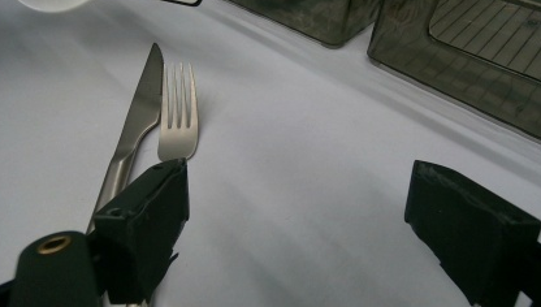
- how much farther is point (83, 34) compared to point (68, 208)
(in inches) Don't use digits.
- Four inches.
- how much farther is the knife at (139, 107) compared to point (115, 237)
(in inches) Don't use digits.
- Five inches.
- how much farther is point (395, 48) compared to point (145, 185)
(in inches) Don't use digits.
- Four inches.
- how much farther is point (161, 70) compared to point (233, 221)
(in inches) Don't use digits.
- Three inches.
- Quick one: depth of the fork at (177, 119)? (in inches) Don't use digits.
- Seven inches.
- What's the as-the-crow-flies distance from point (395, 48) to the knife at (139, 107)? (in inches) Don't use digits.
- Seven inches.
